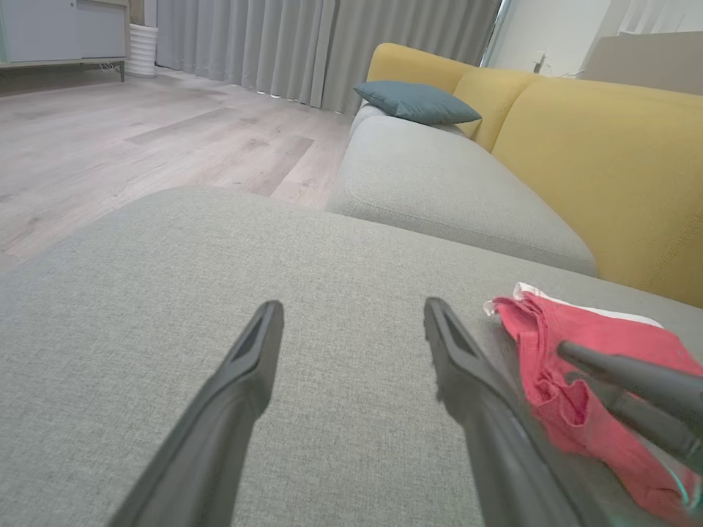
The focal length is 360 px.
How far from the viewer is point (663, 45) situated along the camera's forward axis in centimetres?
117.9

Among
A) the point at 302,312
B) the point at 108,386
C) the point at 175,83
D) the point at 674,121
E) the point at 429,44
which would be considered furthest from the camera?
the point at 429,44

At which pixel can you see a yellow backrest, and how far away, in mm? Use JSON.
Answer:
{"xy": [652, 184], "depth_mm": 683}

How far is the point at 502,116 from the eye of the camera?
1609mm

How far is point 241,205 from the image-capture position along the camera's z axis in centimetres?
45.5

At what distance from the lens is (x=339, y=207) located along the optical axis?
2.372 ft

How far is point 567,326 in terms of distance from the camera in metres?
0.264

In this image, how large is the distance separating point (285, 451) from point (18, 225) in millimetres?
1099

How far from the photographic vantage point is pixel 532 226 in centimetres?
72.4

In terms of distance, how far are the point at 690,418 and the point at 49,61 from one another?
279.3 centimetres

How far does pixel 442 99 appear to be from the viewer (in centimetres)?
174.0

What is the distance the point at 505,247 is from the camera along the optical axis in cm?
67.9

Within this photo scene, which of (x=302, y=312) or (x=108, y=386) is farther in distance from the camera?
(x=302, y=312)

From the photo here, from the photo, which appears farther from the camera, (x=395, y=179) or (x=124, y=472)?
(x=395, y=179)

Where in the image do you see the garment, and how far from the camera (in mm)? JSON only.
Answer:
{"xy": [615, 334], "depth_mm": 269}

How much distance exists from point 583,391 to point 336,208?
58.1 centimetres

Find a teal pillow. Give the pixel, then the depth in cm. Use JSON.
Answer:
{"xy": [414, 101], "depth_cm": 164.4}

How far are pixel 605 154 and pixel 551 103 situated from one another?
43.9 centimetres

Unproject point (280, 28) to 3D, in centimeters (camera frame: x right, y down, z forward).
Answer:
(-65.2, -215.4, 331.7)

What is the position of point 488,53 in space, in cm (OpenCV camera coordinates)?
(120.1, -185.4, 317.9)
